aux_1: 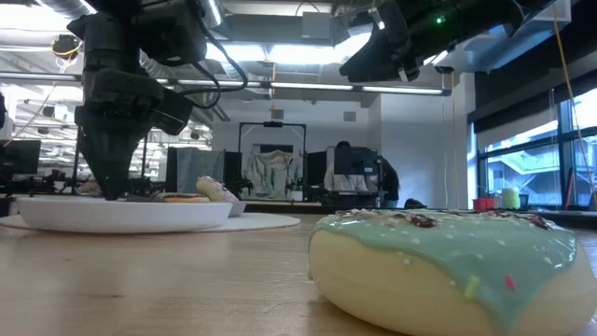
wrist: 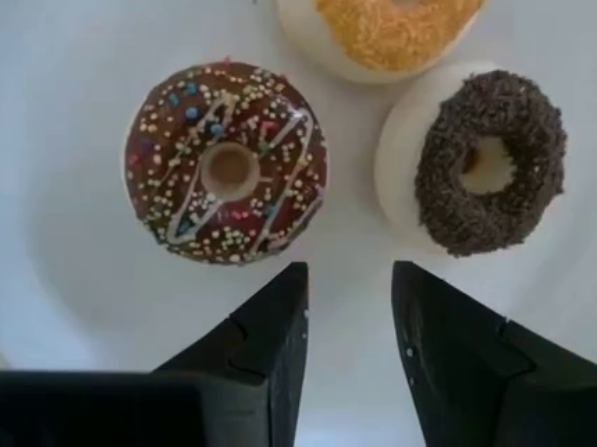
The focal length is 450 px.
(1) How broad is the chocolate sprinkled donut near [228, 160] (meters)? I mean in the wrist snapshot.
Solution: 0.038
